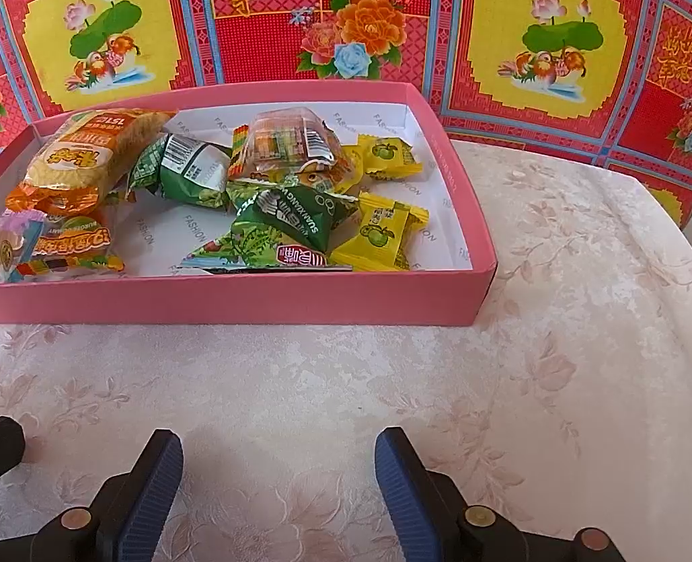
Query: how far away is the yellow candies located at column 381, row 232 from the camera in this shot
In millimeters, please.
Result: 163 millimetres.
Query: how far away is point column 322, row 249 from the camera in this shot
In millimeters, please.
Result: 160 millimetres.
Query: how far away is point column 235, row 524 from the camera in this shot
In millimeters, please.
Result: 103 millimetres.
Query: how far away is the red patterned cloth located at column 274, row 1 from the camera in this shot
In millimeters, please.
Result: 205 millimetres.
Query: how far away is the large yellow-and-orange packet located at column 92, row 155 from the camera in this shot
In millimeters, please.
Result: 159 millimetres.
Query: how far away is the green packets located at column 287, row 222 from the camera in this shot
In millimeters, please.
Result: 147 millimetres.
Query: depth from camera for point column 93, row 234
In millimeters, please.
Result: 155 millimetres.
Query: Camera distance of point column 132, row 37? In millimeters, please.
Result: 209 millimetres.
